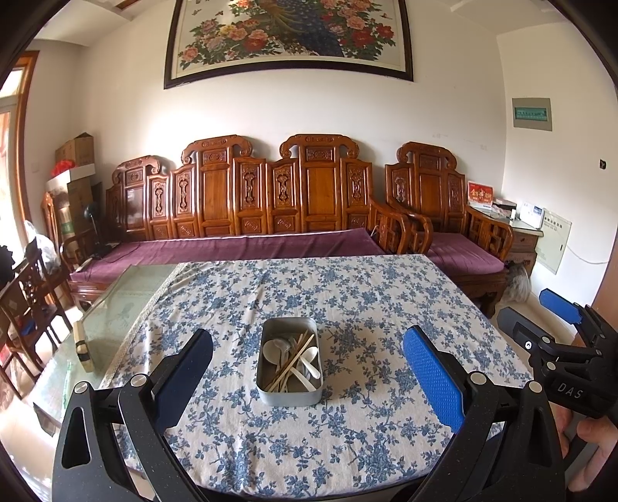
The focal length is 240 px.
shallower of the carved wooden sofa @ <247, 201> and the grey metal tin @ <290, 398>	The grey metal tin.
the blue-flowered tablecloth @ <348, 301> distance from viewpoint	69 centimeters.
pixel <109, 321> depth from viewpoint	55 centimeters.
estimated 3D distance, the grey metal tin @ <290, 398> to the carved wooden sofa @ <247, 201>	135 centimeters.
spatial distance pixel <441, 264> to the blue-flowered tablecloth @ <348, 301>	70 centimeters.
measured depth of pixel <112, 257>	122 centimeters.
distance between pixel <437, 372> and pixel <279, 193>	152 centimeters.
